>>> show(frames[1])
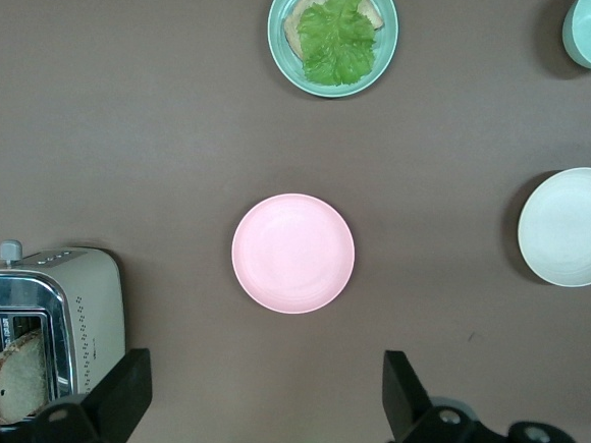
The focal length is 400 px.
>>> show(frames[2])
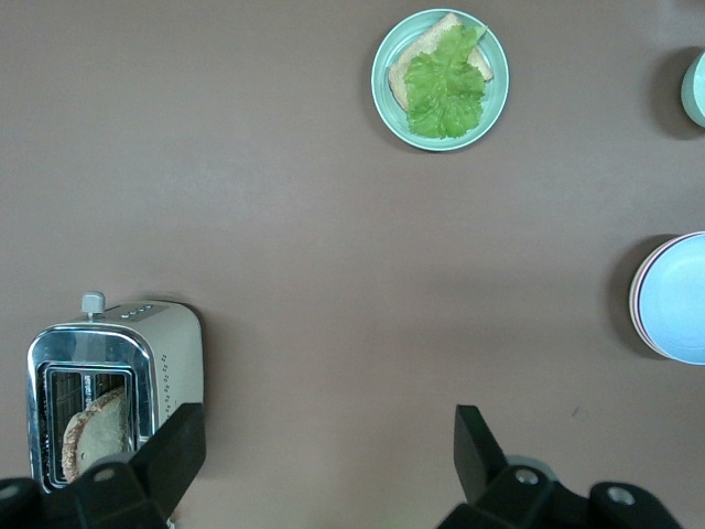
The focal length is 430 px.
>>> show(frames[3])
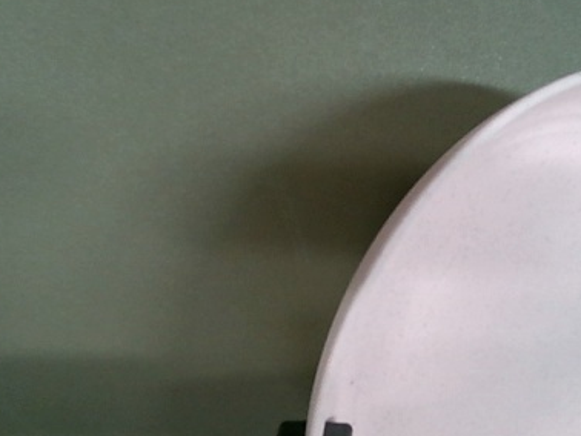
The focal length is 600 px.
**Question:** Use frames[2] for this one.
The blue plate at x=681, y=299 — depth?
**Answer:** 65.9 centimetres

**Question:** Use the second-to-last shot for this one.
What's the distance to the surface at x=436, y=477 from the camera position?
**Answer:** 70.4 centimetres

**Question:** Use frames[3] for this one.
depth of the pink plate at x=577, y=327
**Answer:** 20.0 centimetres

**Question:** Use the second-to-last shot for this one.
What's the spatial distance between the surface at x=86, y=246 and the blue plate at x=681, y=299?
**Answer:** 93.3 centimetres

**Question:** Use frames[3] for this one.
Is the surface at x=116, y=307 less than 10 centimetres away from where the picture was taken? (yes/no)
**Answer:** no

